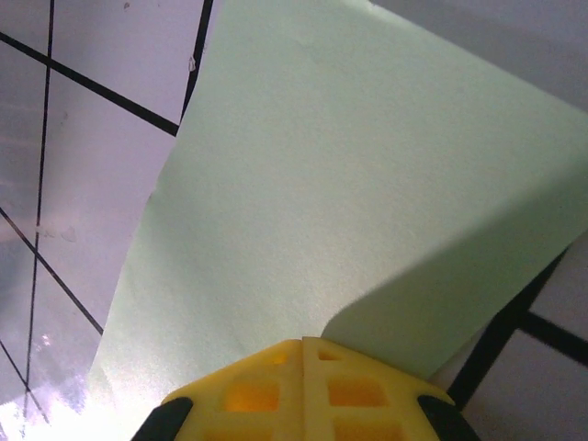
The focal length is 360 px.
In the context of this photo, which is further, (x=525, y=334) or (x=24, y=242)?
(x=24, y=242)

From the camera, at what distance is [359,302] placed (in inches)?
3.30

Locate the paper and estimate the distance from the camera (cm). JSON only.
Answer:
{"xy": [349, 184], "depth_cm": 8.2}

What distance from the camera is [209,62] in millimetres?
103

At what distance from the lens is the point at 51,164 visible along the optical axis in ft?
0.567

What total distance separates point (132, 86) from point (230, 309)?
0.276ft

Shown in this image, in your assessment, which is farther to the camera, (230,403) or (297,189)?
(297,189)

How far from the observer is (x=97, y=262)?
0.156 meters

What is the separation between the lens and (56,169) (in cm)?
17.0

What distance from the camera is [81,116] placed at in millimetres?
151

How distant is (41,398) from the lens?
0.717 ft

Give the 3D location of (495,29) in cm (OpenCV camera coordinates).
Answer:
(3.5, -3.4, 6.2)

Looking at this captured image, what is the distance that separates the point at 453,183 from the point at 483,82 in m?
0.018

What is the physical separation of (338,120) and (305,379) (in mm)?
55

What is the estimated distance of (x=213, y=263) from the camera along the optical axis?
0.368ft

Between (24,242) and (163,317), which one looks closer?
(163,317)

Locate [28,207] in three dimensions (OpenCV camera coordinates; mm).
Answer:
(-146, -9, 197)
